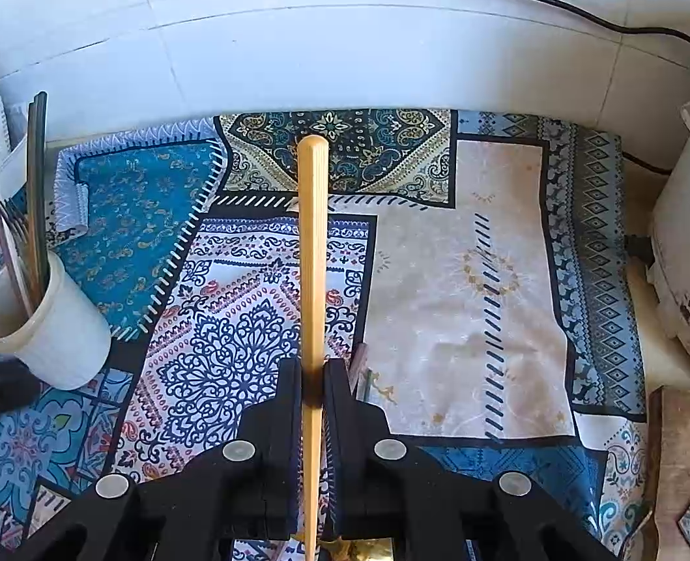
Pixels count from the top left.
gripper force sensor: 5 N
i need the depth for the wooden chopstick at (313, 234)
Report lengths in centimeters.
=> 9.3 cm
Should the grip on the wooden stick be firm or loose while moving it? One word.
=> Firm
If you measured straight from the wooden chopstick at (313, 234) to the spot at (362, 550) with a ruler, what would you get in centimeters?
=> 21.2 cm
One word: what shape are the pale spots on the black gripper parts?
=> Round
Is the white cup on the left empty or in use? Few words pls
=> holding utensils
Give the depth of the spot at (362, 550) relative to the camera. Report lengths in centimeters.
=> 20.8 cm
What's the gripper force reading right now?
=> The gripper force sensor reads 5 N.
